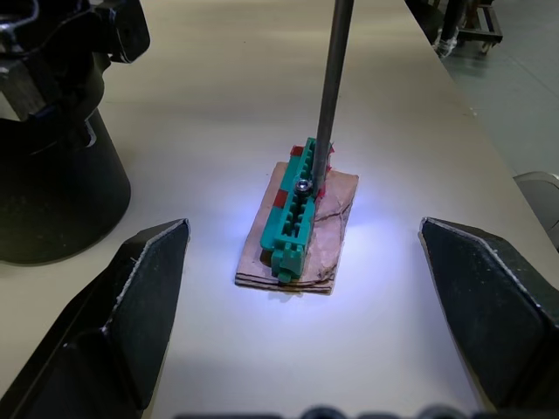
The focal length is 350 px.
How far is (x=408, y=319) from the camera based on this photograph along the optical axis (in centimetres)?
9.2

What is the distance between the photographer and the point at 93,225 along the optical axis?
0.336 ft

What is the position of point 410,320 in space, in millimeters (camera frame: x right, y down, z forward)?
(35, 31, 91)

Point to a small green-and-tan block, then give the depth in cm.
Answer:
(298, 217), 9.5 cm

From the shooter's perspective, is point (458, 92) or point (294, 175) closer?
point (294, 175)

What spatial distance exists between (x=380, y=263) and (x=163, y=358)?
0.213ft

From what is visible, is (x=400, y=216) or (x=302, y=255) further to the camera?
(x=400, y=216)

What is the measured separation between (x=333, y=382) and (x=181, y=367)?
3.7 cm

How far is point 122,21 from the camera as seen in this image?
7.2 cm

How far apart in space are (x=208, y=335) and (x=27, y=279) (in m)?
0.057

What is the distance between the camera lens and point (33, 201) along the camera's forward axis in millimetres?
85

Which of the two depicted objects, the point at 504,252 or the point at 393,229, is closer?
the point at 504,252

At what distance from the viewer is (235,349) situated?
0.086m

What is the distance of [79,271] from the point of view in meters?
0.101

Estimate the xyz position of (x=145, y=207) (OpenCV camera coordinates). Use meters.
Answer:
(-0.045, 0.001, 0.117)

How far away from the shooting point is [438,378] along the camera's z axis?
82 mm

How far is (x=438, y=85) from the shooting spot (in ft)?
0.561

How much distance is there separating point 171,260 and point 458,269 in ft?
0.231
